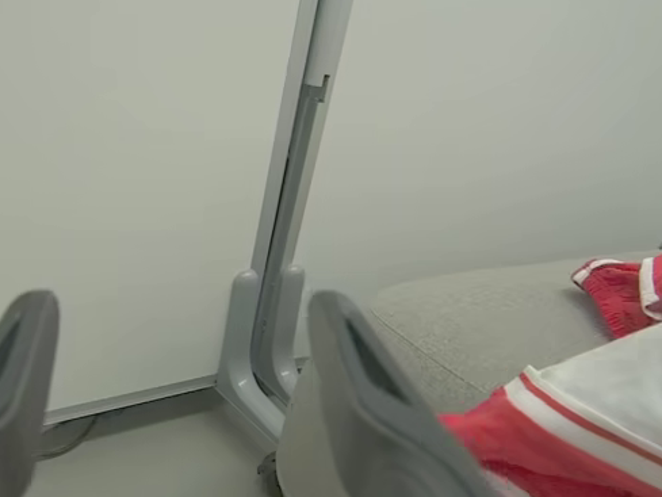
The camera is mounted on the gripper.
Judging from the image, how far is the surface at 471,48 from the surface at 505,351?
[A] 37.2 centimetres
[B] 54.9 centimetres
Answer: B
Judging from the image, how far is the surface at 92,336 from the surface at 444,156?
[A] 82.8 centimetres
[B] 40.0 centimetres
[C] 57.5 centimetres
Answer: C
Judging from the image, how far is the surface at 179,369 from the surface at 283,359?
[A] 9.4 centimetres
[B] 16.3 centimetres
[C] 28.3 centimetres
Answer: B
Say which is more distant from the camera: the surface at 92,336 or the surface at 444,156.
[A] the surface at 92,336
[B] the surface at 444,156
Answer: B
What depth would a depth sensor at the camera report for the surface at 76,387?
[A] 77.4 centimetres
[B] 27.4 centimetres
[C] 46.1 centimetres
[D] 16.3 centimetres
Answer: A
